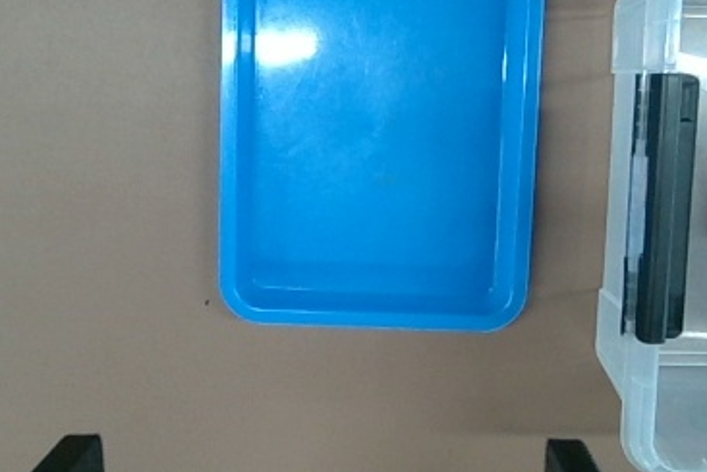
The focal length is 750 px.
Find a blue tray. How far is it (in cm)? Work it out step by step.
Pixel: (385, 47)
Endpoints: (220, 122), (535, 133)
Span in the image = √((535 − 220)² + (133 − 122)²) = 315 px
True span ≈ 26.5 cm
Depth = focal length × true span ÷ span in the image = 750 × 26.5 ÷ 315 = 63.1 cm
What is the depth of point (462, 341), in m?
0.676
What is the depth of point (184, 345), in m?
0.678
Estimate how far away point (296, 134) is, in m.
0.653
